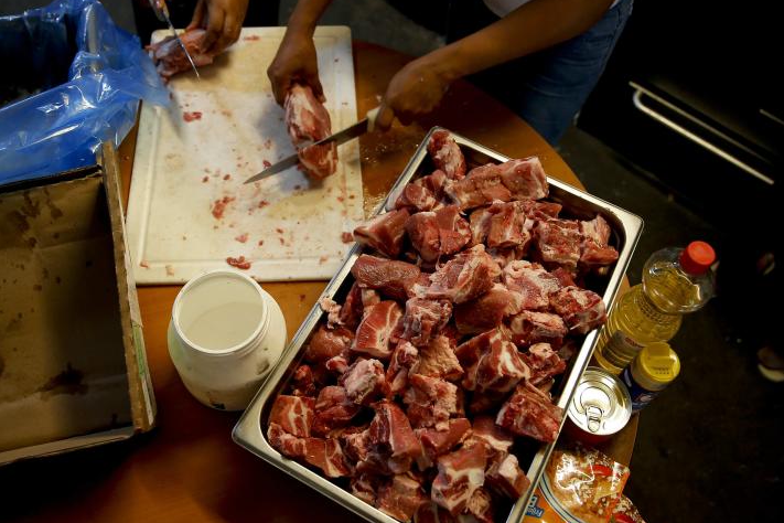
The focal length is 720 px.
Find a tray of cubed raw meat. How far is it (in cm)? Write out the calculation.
Position in the image: (446, 350)
Opposite edges: (363, 515), (541, 168)
Size in the image = √((541 - 363)² + (515 - 168)²) = 390 px
Real size ≈ 43.8 cm
Distance = focal length × real size / size in the image = 720 × 43.8 / 390 = 80.9 cm
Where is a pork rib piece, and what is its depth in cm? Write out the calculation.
Position in the image: (310, 131)
Opposite edges: (296, 84), (323, 178)
Size in the image = √((323 - 296)² + (178 - 84)²) = 98 px
Real size ≈ 14.2 cm
Distance = focal length × real size / size in the image = 720 × 14.2 / 98 = 104.3 cm
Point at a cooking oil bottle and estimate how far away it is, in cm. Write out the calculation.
Position in the image: (656, 303)
Opposite edges: (598, 365), (710, 246)
Size in the image = √((710 - 598)² + (365 - 246)²) = 163 px
Real size ≈ 20.0 cm
Distance = focal length × real size / size in the image = 720 × 20.0 / 163 = 88.3 cm
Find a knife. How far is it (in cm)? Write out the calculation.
Position in the image: (331, 139)
Opposite edges: (244, 183), (379, 110)
Size in the image = √((379 - 244)² + (183 - 110)²) = 153 px
Real size ≈ 22.5 cm
Distance = focal length × real size / size in the image = 720 × 22.5 / 153 = 105.9 cm
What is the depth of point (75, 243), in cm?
86.1
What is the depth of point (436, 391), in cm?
76.6
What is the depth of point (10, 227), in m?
0.853
